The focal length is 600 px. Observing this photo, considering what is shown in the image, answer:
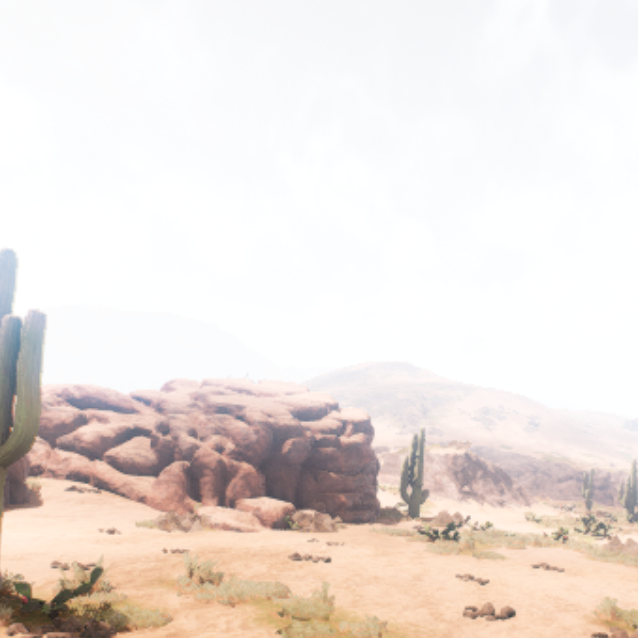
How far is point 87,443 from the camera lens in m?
18.4

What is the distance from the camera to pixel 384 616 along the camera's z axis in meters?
6.88

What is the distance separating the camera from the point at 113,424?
19619mm

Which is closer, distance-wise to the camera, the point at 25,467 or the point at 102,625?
the point at 102,625

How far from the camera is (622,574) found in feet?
35.9

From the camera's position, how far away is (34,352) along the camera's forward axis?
6.50m

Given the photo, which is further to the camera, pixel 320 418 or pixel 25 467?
pixel 320 418

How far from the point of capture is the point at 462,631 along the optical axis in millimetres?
6305

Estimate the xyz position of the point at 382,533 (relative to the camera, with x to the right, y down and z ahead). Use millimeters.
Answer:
(1734, 5895, 15466)

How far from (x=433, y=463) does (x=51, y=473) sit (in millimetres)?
21560

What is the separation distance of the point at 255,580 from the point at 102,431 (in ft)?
38.7

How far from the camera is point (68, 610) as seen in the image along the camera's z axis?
634 centimetres

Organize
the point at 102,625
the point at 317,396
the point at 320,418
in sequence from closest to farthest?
the point at 102,625, the point at 320,418, the point at 317,396

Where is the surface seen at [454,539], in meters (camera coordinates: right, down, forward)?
(3.44, 5.66, 14.28)

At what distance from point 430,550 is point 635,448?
72656mm

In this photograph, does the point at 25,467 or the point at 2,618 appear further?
the point at 25,467

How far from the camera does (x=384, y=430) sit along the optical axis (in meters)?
67.3

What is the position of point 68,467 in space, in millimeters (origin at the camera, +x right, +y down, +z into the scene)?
(-7133, 4493, 17898)

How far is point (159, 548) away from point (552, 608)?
6.80 m

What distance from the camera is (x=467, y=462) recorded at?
111ft

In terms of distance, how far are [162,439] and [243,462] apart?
279cm

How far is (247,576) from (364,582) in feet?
5.77

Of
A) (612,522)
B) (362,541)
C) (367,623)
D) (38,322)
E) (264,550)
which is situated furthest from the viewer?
(612,522)
